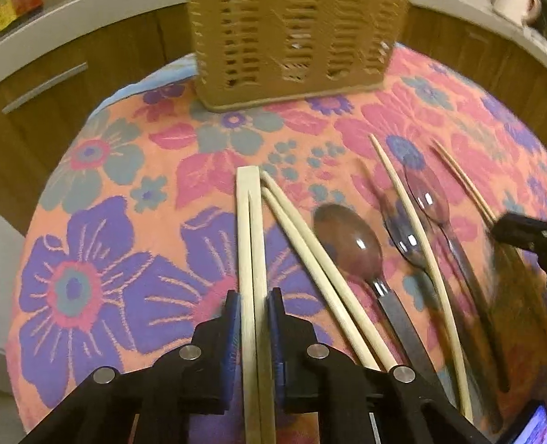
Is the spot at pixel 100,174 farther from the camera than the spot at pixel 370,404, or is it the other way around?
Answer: spot at pixel 100,174
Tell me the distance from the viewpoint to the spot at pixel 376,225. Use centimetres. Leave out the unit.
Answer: 15.8
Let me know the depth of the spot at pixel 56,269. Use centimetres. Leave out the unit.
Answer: 12.9
